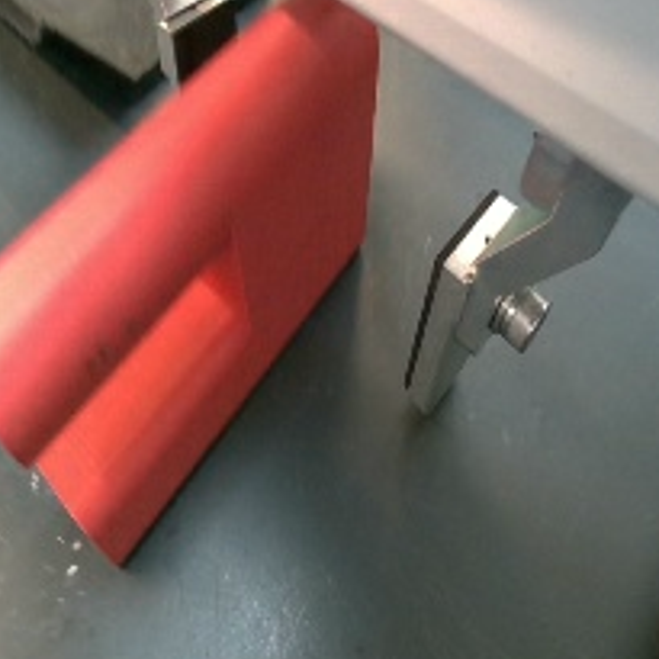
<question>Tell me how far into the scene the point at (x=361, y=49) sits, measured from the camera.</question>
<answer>11 cm.</answer>
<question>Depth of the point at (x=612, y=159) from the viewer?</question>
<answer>6 cm.</answer>
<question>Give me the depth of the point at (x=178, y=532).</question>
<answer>12 cm.</answer>
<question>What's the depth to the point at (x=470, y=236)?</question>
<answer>11 cm.</answer>
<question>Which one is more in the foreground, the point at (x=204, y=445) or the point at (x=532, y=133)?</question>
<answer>The point at (x=204, y=445).</answer>
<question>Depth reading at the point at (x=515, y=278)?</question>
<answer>10 cm.</answer>
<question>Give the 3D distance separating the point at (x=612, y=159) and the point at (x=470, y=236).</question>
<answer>5 cm.</answer>
